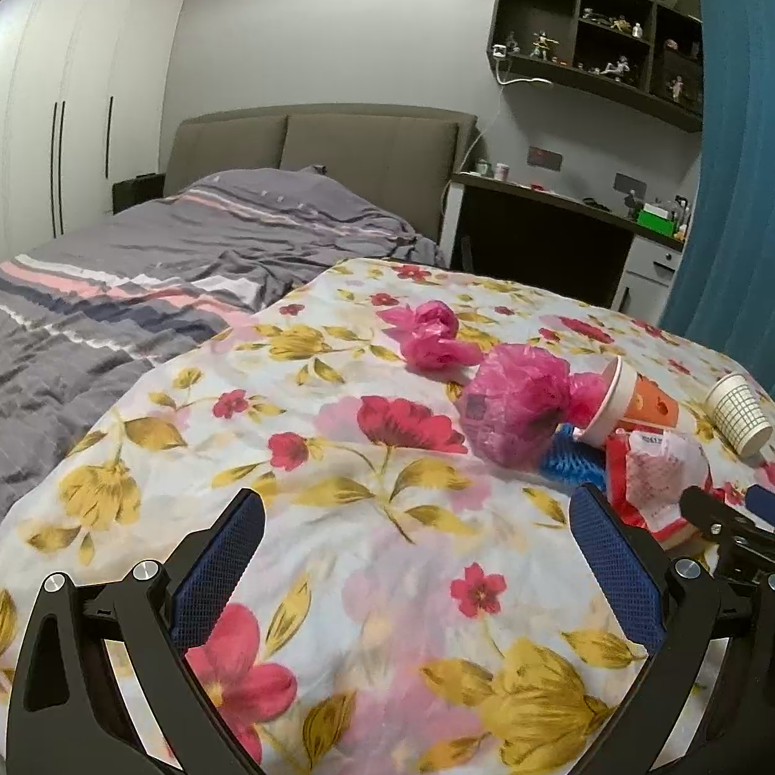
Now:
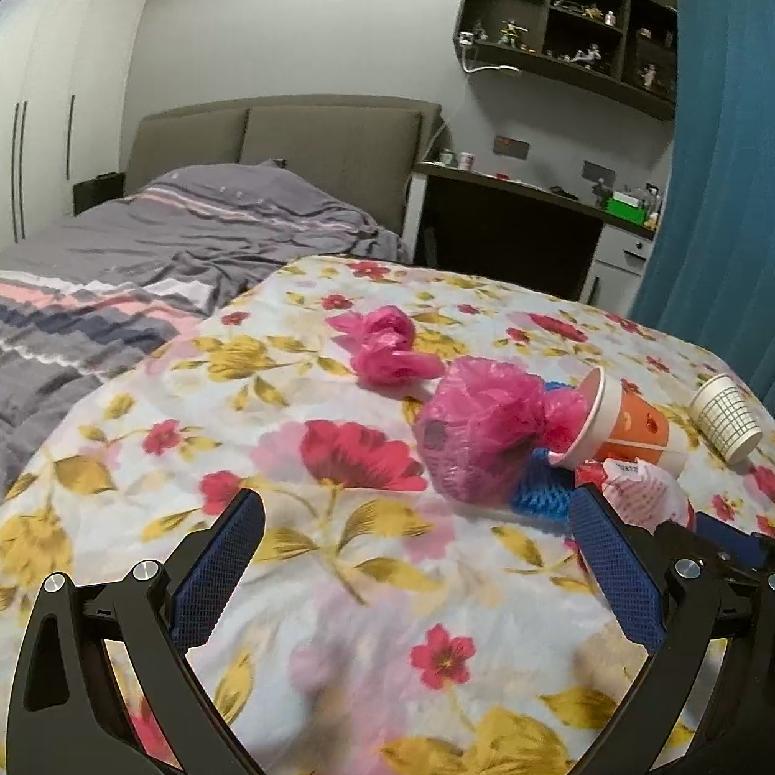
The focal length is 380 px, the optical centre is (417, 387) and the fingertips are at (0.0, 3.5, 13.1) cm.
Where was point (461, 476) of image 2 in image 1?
[498, 440]
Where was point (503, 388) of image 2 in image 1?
[534, 365]
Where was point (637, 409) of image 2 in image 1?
[649, 393]
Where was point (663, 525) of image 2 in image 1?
[688, 490]
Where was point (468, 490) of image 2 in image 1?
[503, 452]
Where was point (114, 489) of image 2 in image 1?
[183, 446]
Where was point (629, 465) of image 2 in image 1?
[654, 437]
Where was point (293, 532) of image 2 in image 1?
[352, 481]
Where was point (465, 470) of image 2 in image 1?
[501, 434]
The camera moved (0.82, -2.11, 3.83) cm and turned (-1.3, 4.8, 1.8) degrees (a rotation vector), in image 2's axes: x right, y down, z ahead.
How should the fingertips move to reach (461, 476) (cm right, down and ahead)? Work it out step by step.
In image 1: (498, 440)
Lens distortion: small
With the camera's turn undone = (498, 440) rotated by (1.3, -4.8, -1.8) degrees = (467, 429)
Parallax in y = 429 - 476 = -47 px
Pixels from centre = 429 - 387 = 42 px
Depth = (focal length × move down - pixels from centre × move ahead) / parallax = (380 × (-2.11) - 42 × 3.83) / (-47) = (-801.8 - 160.86) / (-47) = -962.66 / (-47) = 20.5 cm
Right of the camera = (x - centre x) × depth / focal length = (461 - 417) × 20.5 / 380 = 2.4 cm
Down from the camera = (y - centre y) × depth / focal length = (476 - 387) × 20.5 / 380 = 4.8 cm
From the fingertips = (right, down, depth) - fingertips = (2.4, 4.8, 20.5) - (0.0, 3.5, 13.1) = (2.4, 1.3, 7.4) cm
Between the fingers? no
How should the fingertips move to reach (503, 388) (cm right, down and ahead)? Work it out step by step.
In image 1: (534, 365)
Lens distortion: small
With the camera's turn undone = (534, 365) rotated by (1.3, -4.8, -1.8) degrees = (499, 354)
Parallax in y = 354 - 388 = -34 px
Pixels from centre = 354 - 387 = -33 px
Depth = (focal length × move down - pixels from centre × move ahead) / parallax = (380 × (-2.11) - (-33) × 3.83) / (-34) = (-801.8 - (-126.39)) / (-34) = -675.41 / (-34) = 19.9 cm
Right of the camera = (x - centre x) × depth / focal length = (503 - 417) × 19.9 / 380 = 4.5 cm
Down from the camera = (y - centre y) × depth / focal length = (388 - 387) × 19.9 / 380 = 0.1 cm
From the fingertips = (right, down, depth) - fingertips = (4.5, 0.1, 19.9) - (0.0, 3.5, 13.1) = (4.5, -3.4, 6.8) cm
Between the fingers? no
